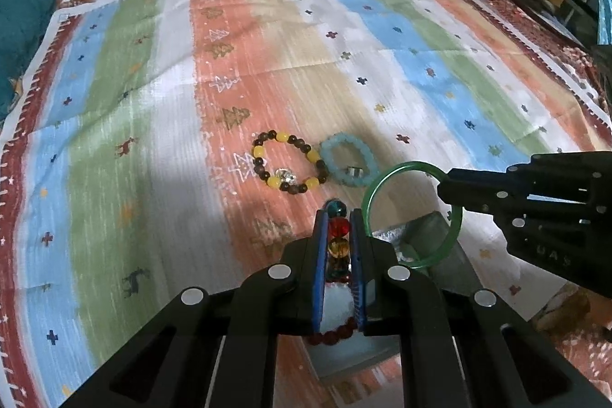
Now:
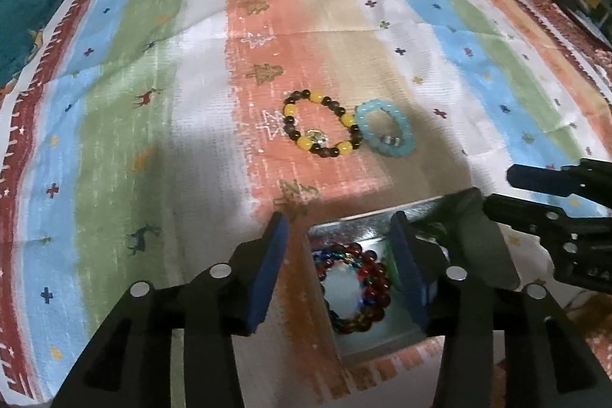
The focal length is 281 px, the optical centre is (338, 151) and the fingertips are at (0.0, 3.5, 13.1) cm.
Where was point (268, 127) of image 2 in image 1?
[239, 169]
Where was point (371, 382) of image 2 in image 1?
[356, 396]
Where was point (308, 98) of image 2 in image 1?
[274, 138]
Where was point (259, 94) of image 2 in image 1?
[229, 138]
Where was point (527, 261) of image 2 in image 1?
[501, 272]
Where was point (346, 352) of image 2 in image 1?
[331, 371]
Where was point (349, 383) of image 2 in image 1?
[336, 398]
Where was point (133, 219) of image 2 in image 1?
[125, 265]
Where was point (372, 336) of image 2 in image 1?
[356, 354]
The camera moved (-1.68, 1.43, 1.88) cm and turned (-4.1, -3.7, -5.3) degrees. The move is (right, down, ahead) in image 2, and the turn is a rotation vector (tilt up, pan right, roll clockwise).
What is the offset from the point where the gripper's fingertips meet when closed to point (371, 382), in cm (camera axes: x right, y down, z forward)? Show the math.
Match in image 1: (356, 396)
Lens distortion: too large to triangulate
Depth ≈ 16.0 cm
Right of the camera ≈ 2.5 cm
Down from the camera ≈ 17.6 cm
From the fingertips = (right, down, depth) - fingertips = (2.5, 17.6, 16.0) - (0.0, 3.5, 13.1) = (2.5, 14.1, 2.9) cm
Would the fingertips close on that exact spot? no
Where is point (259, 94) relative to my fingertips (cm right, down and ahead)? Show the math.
Match in image 1: (229, 138)
Lens distortion: too large to triangulate
Depth ≈ 29.0 cm
Right of the camera ≈ -8.5 cm
Down from the camera ≈ -6.2 cm
From the fingertips = (right, down, depth) - fingertips = (-8.5, -6.2, 29.0) - (0.0, 3.5, 13.1) = (-8.5, -9.7, 15.9) cm
Would the fingertips close on that exact spot? no
